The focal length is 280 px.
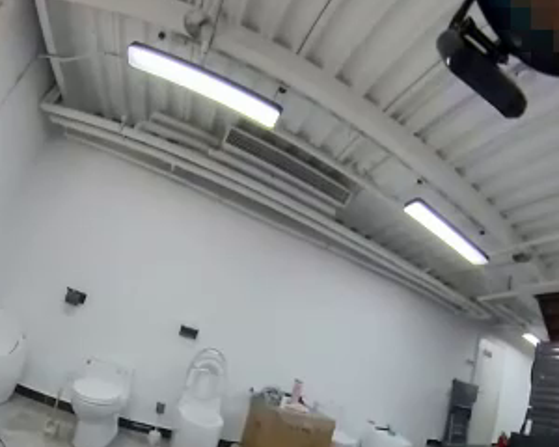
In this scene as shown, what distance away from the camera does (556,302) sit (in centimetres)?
252.8

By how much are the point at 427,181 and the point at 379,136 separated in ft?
2.11

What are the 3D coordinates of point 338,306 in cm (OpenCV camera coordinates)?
(67.0, 94.5, 311.5)

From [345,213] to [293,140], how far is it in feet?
4.27

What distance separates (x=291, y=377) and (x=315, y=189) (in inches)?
75.98

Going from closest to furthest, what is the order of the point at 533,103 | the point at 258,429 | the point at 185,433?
the point at 533,103 < the point at 185,433 < the point at 258,429

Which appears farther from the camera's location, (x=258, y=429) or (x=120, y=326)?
(x=120, y=326)

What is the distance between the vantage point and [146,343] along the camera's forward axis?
7.860 feet

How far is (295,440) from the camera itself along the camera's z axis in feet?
5.66

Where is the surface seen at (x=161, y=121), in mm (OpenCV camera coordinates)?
(-1119, -993, 2763)

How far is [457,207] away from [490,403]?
4.07m

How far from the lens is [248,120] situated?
2.61m

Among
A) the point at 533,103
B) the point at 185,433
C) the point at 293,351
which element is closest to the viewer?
the point at 533,103

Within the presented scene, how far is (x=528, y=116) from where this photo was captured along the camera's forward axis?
147.6 cm

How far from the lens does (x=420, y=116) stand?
6.321 ft

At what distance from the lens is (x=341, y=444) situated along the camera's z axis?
6.399 feet

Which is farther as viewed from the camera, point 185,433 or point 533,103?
point 185,433

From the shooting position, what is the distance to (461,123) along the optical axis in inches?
71.24

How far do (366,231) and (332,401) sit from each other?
2.14m

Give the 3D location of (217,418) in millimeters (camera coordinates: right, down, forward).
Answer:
(-571, 1481, 1876)

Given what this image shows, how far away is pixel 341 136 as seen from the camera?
2.40 m

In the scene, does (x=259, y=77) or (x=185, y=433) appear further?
(x=259, y=77)

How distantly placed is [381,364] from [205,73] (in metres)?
3.40
